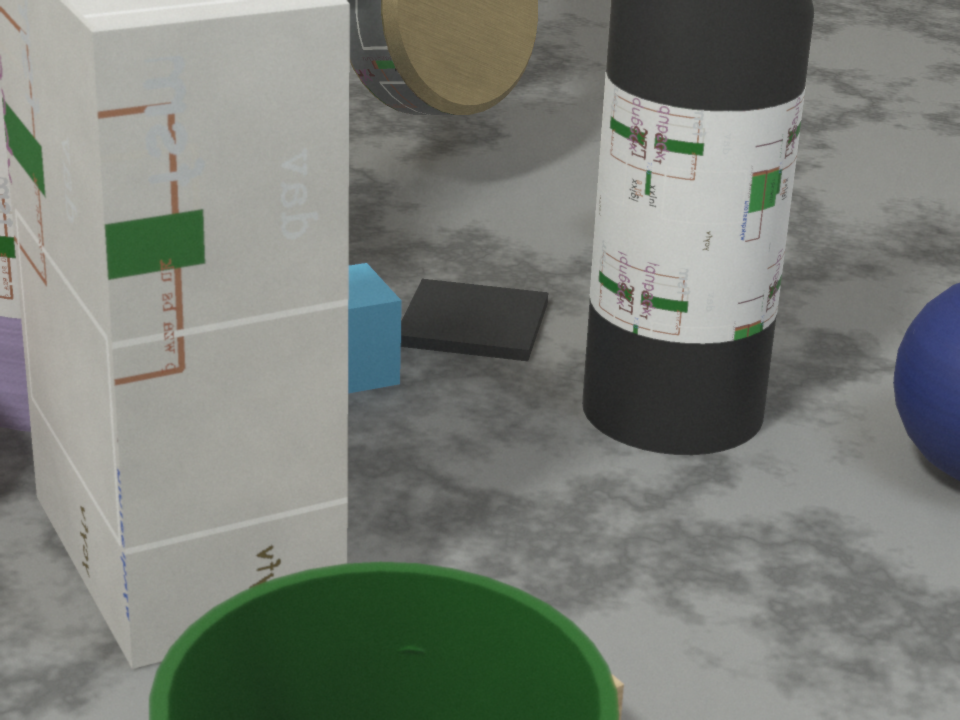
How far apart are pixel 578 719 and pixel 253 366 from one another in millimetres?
163

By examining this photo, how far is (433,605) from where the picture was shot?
335 millimetres

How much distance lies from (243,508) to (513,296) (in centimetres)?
22.3

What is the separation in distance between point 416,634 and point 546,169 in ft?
1.565

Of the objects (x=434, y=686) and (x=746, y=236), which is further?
(x=746, y=236)

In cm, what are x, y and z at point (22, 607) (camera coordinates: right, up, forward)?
(-12.4, -6.7, 49.8)

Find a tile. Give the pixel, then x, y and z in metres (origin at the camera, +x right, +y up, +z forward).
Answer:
[473, 319], at (-0.002, 0.014, 0.653)

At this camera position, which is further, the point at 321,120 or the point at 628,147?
the point at 628,147

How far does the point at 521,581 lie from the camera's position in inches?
20.38

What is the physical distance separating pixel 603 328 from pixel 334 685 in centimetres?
25.6

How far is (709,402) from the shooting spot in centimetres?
57.5

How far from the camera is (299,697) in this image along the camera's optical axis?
34.0 centimetres

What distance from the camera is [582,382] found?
24.56 inches

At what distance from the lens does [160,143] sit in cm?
41.4

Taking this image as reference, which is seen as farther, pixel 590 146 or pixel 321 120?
pixel 590 146

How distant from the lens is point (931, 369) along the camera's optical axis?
1.787 ft

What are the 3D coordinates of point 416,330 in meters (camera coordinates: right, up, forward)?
(-0.022, 0.010, 0.644)

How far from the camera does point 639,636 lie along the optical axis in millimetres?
497
